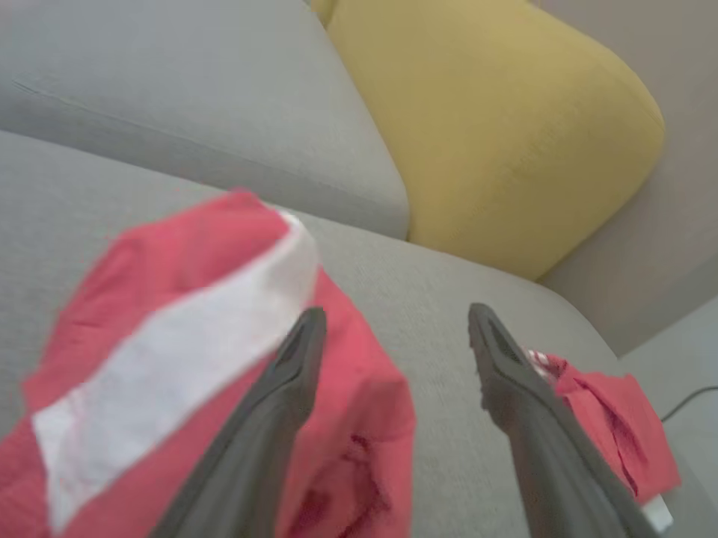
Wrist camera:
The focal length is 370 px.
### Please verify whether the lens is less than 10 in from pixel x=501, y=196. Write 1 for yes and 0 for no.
0

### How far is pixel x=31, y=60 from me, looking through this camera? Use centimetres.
roughly 39.3 cm

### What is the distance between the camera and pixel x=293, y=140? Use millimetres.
roughly 532 mm

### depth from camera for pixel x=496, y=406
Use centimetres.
roughly 8.0 cm

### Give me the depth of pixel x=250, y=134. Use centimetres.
roughly 49.4 cm

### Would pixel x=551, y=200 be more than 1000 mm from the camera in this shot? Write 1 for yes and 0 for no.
0

